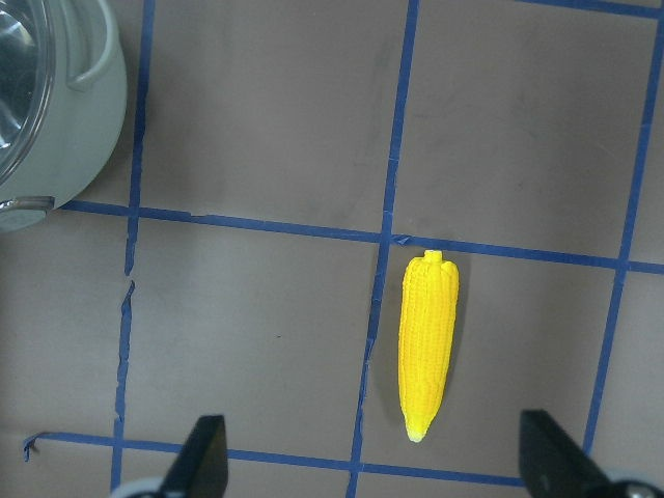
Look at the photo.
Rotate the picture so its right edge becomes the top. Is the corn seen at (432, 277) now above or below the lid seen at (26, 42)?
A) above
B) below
A) above
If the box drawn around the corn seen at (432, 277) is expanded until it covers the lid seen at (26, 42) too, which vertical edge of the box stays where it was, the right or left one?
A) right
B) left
A) right
